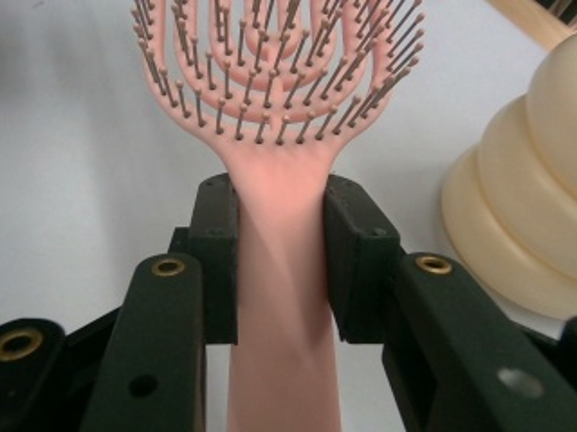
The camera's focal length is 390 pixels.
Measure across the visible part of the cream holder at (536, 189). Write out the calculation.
True size: about 10.4 cm
Edges: (536, 72), (536, 310)
Size in the image = 310 - 72 = 238 px
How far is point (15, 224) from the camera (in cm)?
17.9
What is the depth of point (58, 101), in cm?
22.1
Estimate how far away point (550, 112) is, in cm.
14.1
